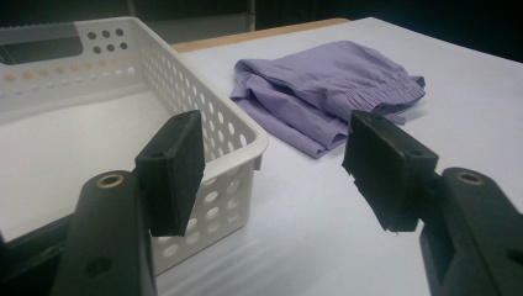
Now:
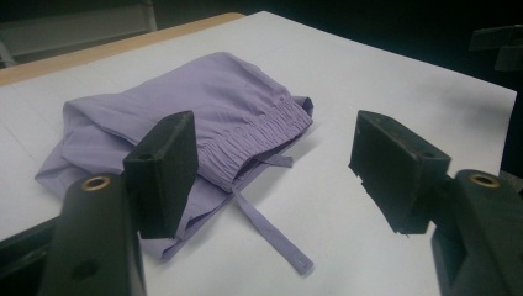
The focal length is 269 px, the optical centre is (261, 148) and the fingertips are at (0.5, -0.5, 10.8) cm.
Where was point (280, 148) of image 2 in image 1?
[397, 109]
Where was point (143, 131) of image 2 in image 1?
[299, 80]
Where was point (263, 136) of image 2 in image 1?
[386, 96]
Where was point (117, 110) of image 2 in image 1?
[278, 66]
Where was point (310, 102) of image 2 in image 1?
[423, 81]
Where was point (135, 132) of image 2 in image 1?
[293, 80]
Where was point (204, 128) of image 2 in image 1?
[344, 82]
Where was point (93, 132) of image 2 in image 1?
[260, 79]
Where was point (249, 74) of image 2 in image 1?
[371, 56]
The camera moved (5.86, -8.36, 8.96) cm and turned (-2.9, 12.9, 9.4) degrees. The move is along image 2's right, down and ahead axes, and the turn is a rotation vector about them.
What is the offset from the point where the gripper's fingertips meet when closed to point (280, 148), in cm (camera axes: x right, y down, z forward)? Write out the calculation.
Same point in image 1: (397, 109)
Lens distortion: small
Corrected for the turn = (397, 109) rotated by (2.9, -12.9, -9.4) degrees = (320, 83)
Parallax in y = 83 − 148 = -65 px
Pixels from centre = 83 − 148 = -65 px
Depth = (focal length × move down − pixels from centre × move ahead) ÷ parallax = (269 × (-8.36) − (-65) × 8.96) ÷ (-65) = (-2248.84 − (-582.4)) ÷ (-65) = -1666.44 ÷ (-65) = 25.6 cm
Right of the camera = (x − centre x) × depth ÷ focal length = (280 − 261) × 25.6 ÷ 269 = 1.8 cm
Down from the camera = (y − centre y) × depth ÷ focal length = (148 − 148) × 25.6 ÷ 269 = 0.0 cm
From the fingertips = (right, down, depth) − fingertips = (1.8, 0.0, 25.6) − (0.5, -0.5, 10.8) = (1.3, 0.5, 14.8) cm
Between the fingers? no
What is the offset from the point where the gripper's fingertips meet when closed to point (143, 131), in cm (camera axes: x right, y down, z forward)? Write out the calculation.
Same point in image 1: (299, 80)
Lens distortion: small
Corrected for the turn = (299, 80) rotated by (2.9, -12.9, -9.4) degrees = (226, 65)
Parallax in x = 226 − 143 = 83 px
Pixels from centre = 226 − 261 = -35 px
Depth = (focal length × move right − pixels from centre × move ahead) ÷ parallax = (269 × 5.86 − (-35) × 8.96) ÷ 83 = (1576.34 − (-313.6)) ÷ 83 = 1889.94 ÷ 83 = 22.8 cm
Right of the camera = (x − centre x) × depth ÷ focal length = (143 − 261) × 22.8 ÷ 269 = -10.0 cm
Down from the camera = (y − centre y) × depth ÷ focal length = (131 − 148) × 22.8 ÷ 269 = -1.4 cm
From the fingertips = (right, down, depth) − fingertips = (-10.0, -1.4, 22.8) − (0.5, -0.5, 10.8) = (-10.5, -0.9, 12.0) cm
Between the fingers? no
